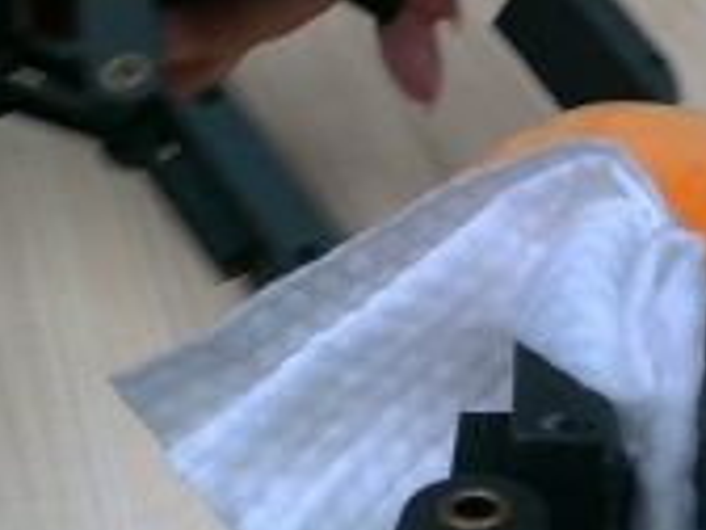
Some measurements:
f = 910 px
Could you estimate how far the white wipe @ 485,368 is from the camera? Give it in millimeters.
Approximately 107 millimeters.
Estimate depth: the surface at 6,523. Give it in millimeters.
Approximately 220 millimeters.
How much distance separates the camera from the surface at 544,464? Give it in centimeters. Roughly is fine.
Approximately 7 centimeters.
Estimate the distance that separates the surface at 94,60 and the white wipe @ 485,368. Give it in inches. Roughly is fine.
Approximately 3 inches.
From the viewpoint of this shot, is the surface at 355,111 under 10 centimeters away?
Nope.
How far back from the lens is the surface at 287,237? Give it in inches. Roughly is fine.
Approximately 5 inches.
